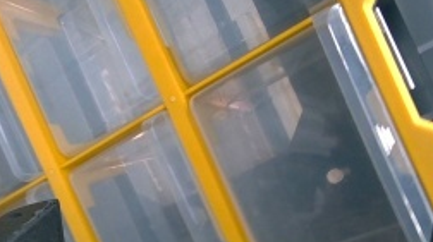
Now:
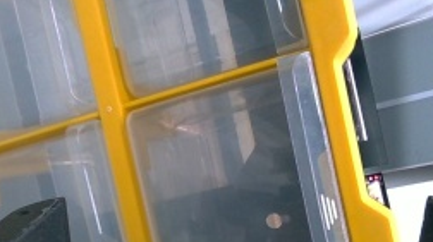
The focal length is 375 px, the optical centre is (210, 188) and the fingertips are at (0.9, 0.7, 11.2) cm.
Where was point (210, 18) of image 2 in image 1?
[228, 5]
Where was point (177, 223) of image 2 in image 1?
[254, 192]
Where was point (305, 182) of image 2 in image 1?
[358, 118]
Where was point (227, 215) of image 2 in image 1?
[293, 177]
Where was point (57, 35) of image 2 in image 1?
[116, 44]
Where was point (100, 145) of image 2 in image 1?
[172, 132]
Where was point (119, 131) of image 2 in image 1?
[185, 116]
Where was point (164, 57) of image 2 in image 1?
[201, 47]
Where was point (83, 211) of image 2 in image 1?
[173, 197]
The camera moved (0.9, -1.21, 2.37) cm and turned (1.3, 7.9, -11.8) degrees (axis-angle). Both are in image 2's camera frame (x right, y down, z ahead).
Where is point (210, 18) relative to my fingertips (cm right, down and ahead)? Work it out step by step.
Same point in image 1: (228, 5)
Lens distortion: small
With the camera's turn undone = (228, 5) rotated by (-1.3, -7.9, 11.8) degrees = (212, 18)
Parallax in x = 212 - 210 = 2 px, too small to triangulate
Depth by eye: about 15.7 cm
Right of the camera = (x - centre x) * depth / focal length = (210 - 210) * 15.7 / 375 = 0.0 cm
Down from the camera = (y - centre y) * depth / focal length = (18 - 188) * 15.7 / 375 = -7.1 cm
From the fingertips = (right, down, depth) - fingertips = (0.0, -7.1, 15.7) - (0.9, 0.7, 11.2) = (-0.9, -7.8, 4.5) cm
Between the fingers? no
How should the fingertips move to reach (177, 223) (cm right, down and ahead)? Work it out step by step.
Same point in image 1: (254, 192)
Lens distortion: small
With the camera's turn undone = (254, 192) rotated by (-1.3, -7.9, 11.8) degrees = (200, 204)
Parallax in x = 200 - 177 = 23 px
Pixels from centre = 200 - 210 = -10 px
Depth = (focal length * move right - pixels from centre * move ahead) / parallax = (375 * 0.9 - (-10) * 2.37) / 23 = (337.5 - (-23.7)) / 23 = 361.2 / 23 = 15.7 cm
Right of the camera = (x - centre x) * depth / focal length = (177 - 210) * 15.7 / 375 = -1.4 cm
Down from the camera = (y - centre y) * depth / focal length = (223 - 188) * 15.7 / 375 = 1.5 cm
From the fingertips = (right, down, depth) - fingertips = (-1.4, 1.5, 15.7) - (0.9, 0.7, 11.2) = (-2.3, 0.8, 4.5) cm
Between the fingers? no
